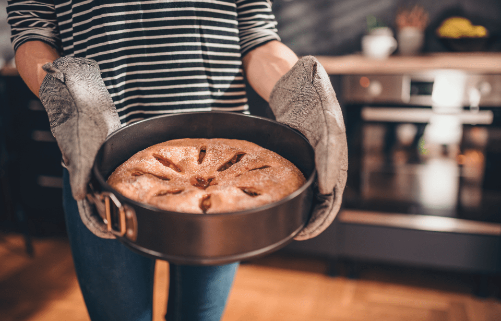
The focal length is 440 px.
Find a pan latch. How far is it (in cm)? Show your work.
Location: (116, 215)
Endpoints: (95, 192), (136, 238)
Size in pixels = sqrt((136 - 95)^2 + (238 - 192)^2) = 62 px
Real size: about 6.7 cm
Distance = focal length * real size / size in pixels = 440 * 6.7 / 62 = 47.5 cm
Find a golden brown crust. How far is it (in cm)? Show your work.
Location: (206, 176)
Endpoints: (109, 177), (303, 176)
Size in pixels = sqrt((303 - 109)^2 + (177 - 176)^2) = 194 px
Real size: about 25.5 cm
Distance = focal length * real size / size in pixels = 440 * 25.5 / 194 = 57.8 cm
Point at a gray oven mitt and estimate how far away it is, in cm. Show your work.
Location: (321, 131)
Endpoints: (302, 59), (330, 223)
Size in pixels = sqrt((330 - 302)^2 + (223 - 59)^2) = 166 px
Real size: about 21.6 cm
Distance = focal length * real size / size in pixels = 440 * 21.6 / 166 = 57.3 cm
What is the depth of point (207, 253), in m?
0.47
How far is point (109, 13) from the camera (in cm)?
63.1
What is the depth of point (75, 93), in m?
0.55
